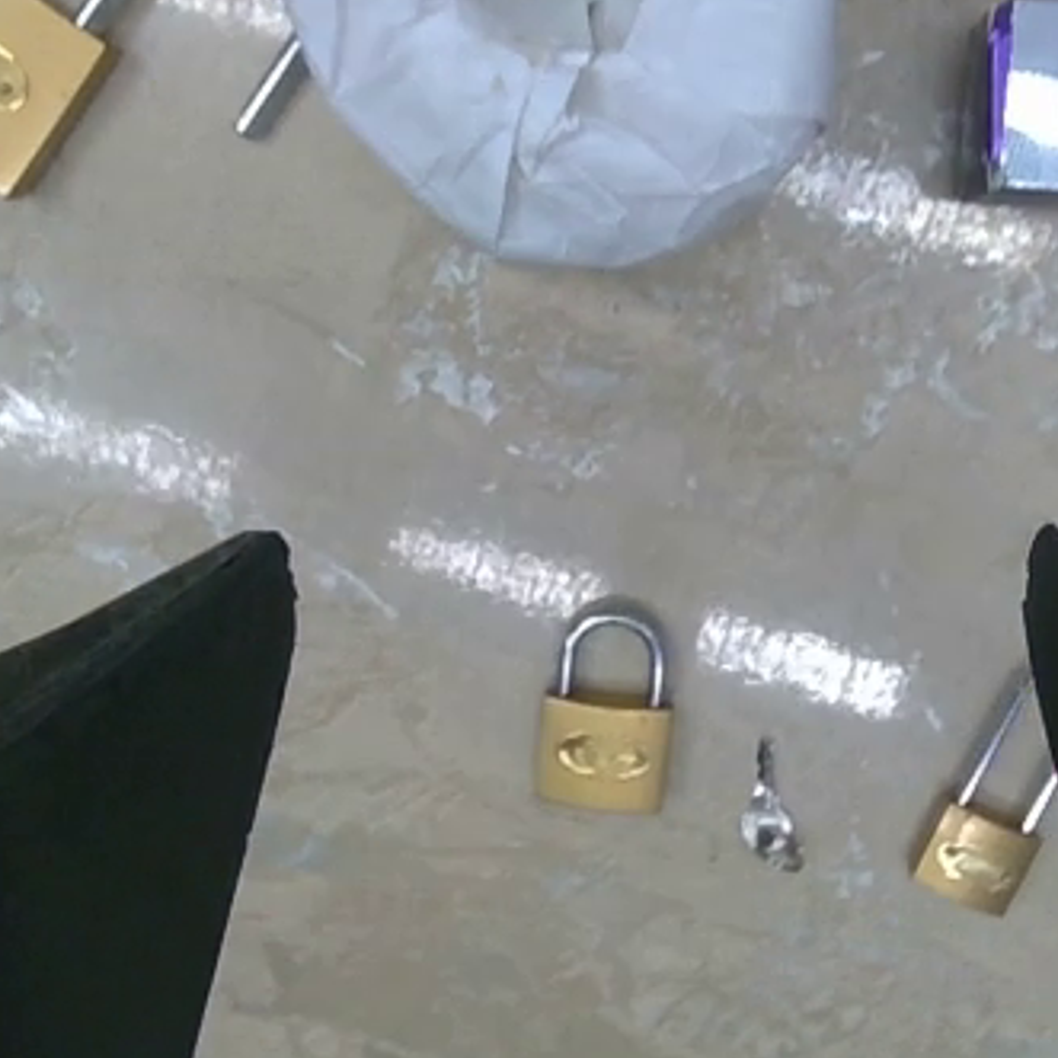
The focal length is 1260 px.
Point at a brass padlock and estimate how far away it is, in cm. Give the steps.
Location: (602, 746)
Edges: (597, 810), (617, 610)
Apparent size = √((617 - 597)² + (810 - 610)²) = 201 px
True size ≈ 5.7 cm
Depth = focal length · true size / apparent size = 1260 · 5.7 / 201 = 35.7 cm
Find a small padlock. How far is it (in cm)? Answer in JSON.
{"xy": [979, 851], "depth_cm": 35.7}
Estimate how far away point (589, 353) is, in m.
0.350
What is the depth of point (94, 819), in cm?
9.7
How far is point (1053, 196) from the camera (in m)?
0.311
